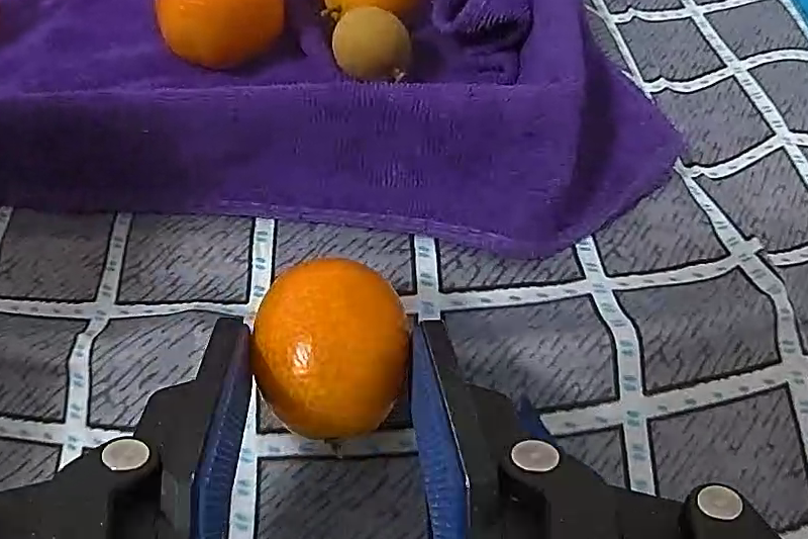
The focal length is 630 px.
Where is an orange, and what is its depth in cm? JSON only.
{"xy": [330, 345], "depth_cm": 10.6}
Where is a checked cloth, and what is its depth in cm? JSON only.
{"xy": [773, 298], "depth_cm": 12.2}
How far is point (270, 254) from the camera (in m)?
0.161
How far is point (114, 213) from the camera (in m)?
0.174
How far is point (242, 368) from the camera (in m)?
0.106
